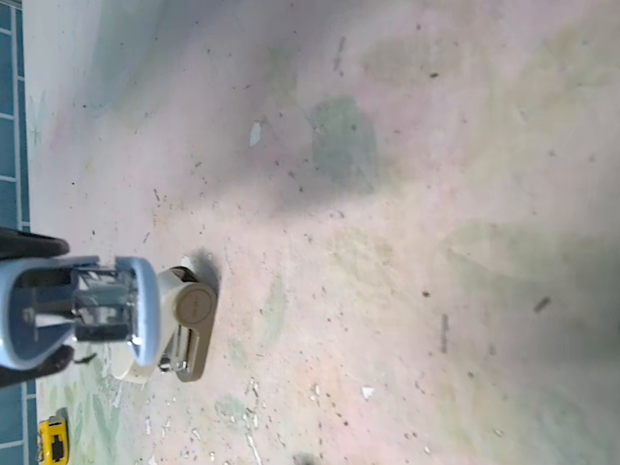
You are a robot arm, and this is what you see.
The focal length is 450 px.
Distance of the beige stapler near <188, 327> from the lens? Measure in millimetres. roughly 262 mm
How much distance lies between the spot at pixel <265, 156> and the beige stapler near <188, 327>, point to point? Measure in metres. roughly 0.103 m
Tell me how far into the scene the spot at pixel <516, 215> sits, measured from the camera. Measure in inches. roughly 5.5 in
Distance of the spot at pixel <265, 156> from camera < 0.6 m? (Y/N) Y
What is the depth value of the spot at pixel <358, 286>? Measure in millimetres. roughly 182 mm
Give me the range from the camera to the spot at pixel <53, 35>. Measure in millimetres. roughly 582 mm
